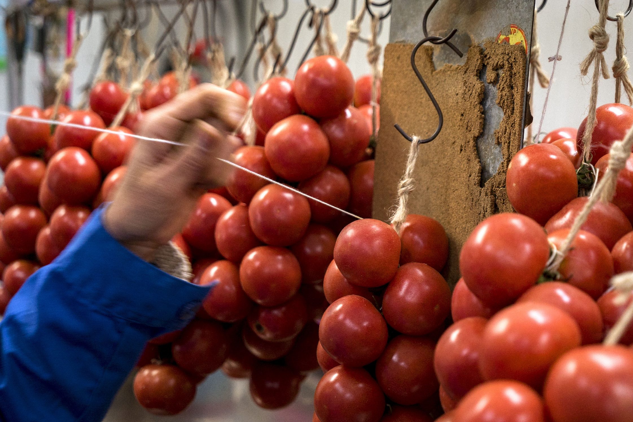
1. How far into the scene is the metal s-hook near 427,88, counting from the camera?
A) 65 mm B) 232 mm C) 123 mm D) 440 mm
D)
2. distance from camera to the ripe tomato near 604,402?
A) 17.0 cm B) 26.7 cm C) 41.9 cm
B)
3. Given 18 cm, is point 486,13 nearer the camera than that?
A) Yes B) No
B)
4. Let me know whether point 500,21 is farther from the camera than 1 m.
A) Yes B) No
B)
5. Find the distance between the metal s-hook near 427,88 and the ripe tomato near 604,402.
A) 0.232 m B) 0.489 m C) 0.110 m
A)
